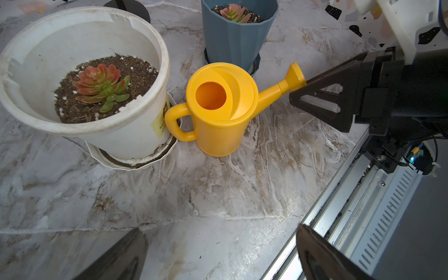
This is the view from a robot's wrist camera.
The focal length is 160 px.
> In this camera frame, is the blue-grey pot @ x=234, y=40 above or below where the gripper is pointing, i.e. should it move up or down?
up
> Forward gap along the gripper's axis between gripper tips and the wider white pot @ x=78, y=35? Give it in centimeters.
17.5
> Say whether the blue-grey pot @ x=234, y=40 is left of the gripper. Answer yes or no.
no
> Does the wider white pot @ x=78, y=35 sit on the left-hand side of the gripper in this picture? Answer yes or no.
yes
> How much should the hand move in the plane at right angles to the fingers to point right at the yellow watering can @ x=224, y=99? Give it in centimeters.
0.5 to the right, 4.5 up
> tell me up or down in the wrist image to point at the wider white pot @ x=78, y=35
up
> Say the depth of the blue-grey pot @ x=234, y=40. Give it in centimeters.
26.4
